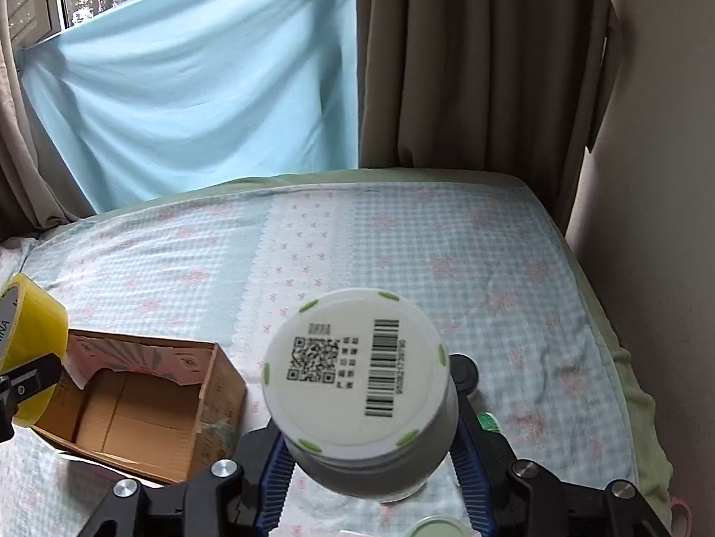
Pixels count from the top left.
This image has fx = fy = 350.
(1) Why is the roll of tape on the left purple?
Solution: The roll of tape on the left is actually yellow, not purple.
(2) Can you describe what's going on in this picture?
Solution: A black gripper is holding a white container above a bed covered with a pale blue and white patterned sheet. An open cardboard box sits on the left near some yellow tape, and a few other items lie beneath the container. Behind the bed hang a light blue cloth and dark brown curtains.
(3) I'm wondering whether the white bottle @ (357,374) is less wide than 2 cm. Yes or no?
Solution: No.
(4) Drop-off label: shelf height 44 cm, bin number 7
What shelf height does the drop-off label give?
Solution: The label gives a shelf height of 44 cm.
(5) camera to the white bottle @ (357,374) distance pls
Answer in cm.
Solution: Looks like 7.9 cm.
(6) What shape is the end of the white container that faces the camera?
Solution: Round, like a disc
